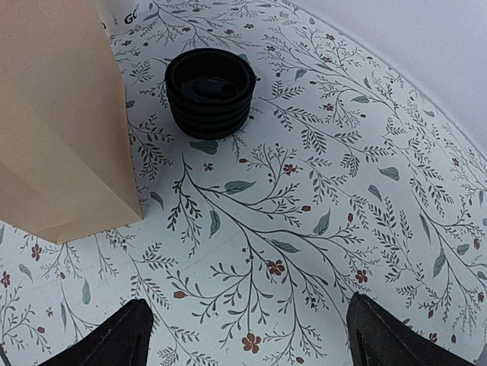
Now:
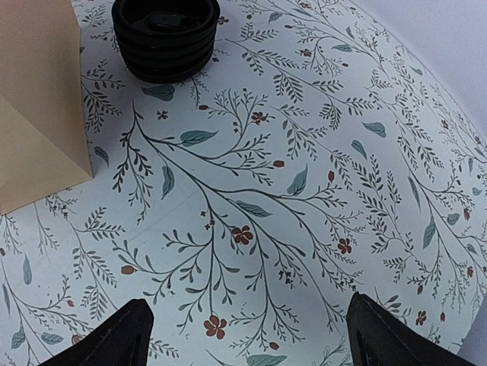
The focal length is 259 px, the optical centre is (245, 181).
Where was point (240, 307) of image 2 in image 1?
[272, 327]
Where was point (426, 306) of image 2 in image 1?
[437, 328]
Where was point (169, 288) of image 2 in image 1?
[214, 310]
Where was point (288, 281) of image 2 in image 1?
[313, 306]
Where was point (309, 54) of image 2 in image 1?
[331, 108]
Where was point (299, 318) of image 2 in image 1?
[322, 337]
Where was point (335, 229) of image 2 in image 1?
[353, 262]
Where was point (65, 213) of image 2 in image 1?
[125, 246]
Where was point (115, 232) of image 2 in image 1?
[169, 263]
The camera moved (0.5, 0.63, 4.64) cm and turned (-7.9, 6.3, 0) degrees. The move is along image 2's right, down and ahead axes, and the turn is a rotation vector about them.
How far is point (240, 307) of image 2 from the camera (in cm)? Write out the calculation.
Match in image 1: (272, 327)
Lens distortion: too large to triangulate
Estimated depth: about 18.2 cm
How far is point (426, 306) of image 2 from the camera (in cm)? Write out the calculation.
Match in image 1: (437, 328)
Lens distortion: too large to triangulate
Estimated depth: about 20.3 cm
